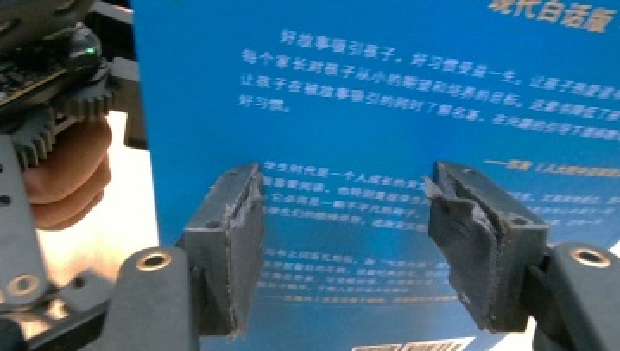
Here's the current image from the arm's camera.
Tell me the distance from the viewpoint to pixel column 261, row 35.
1: 19 cm
2: 9 cm
3: 28 cm
4: 13 cm
2

How far does the printed back cover at pixel column 432, row 68 lie from the point of view of this shot?
1: 32 cm
2: 9 cm
3: 17 cm
4: 5 cm
2

the depth at pixel column 508, row 66?
1: 9 cm
2: 6 cm
1

How far is pixel column 6, row 272 from me, looking through this camera?
1: 10 cm
2: 14 cm
3: 7 cm
1

So how far away from us is pixel column 168, row 63 in this picture?
1: 9 cm
2: 37 cm
3: 18 cm
1

